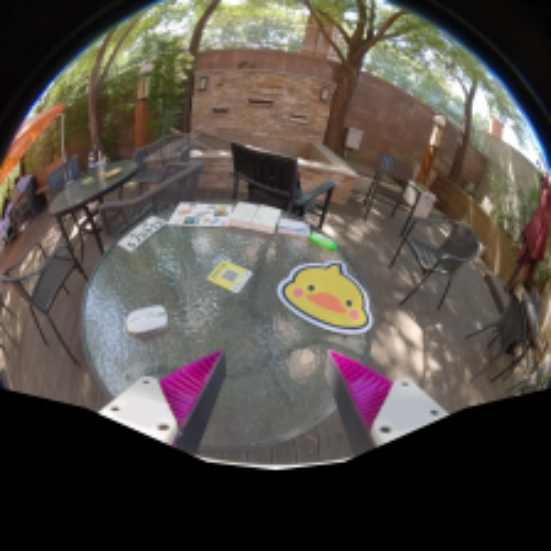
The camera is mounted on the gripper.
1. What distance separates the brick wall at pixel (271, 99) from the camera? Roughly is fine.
2.9 m from the camera.
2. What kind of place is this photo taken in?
It is an outdoor patio with a wooden deck, surrounded by walls and trees.
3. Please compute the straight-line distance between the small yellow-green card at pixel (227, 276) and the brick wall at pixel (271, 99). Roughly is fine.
4.0 m
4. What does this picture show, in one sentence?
It shows a wide-angle view of a gripper above a glass patio table with a few flat items and a mouse on it, with chairs and trees around.
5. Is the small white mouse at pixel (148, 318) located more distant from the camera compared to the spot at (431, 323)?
no
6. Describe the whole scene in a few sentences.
A gripper with two magenta-lined fingers reaches over a round glass table that holds a yellow duck-face cutout, a white computer mouse, a small yellow card, a bright green item and some papers or books. Dark chairs and another table stand around it on a shaded deck. Behind them are a stone wall, trees and dappled sunlight.
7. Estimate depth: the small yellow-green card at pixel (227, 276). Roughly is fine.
It's 0.5 m away.
